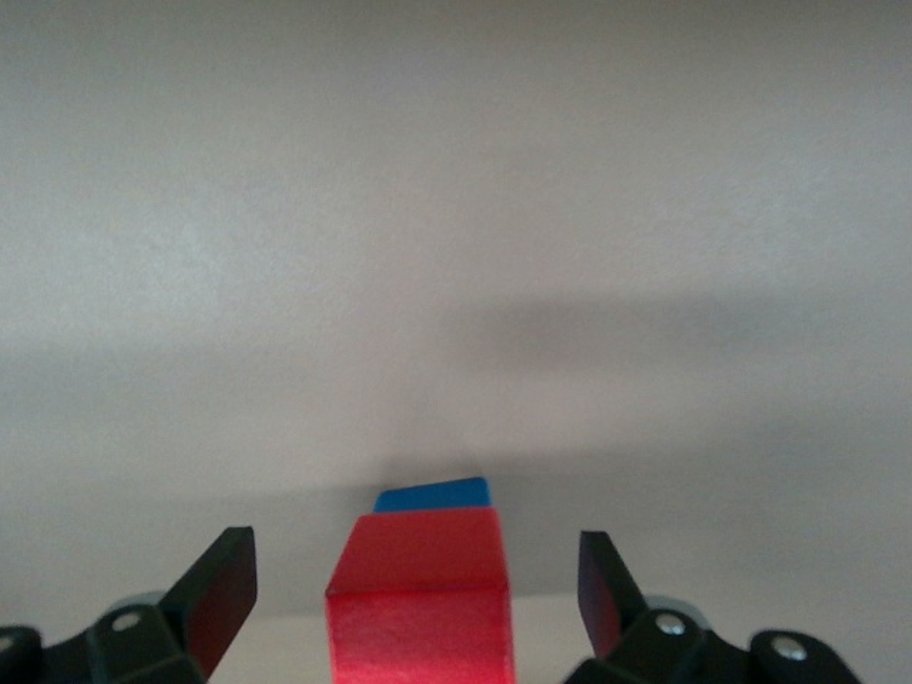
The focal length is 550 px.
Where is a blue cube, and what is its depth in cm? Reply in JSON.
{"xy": [435, 496], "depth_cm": 23.1}
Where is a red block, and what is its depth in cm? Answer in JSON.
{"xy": [421, 600], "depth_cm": 16.1}
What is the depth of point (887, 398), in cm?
24.0
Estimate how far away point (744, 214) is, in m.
0.23
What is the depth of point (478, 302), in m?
0.23
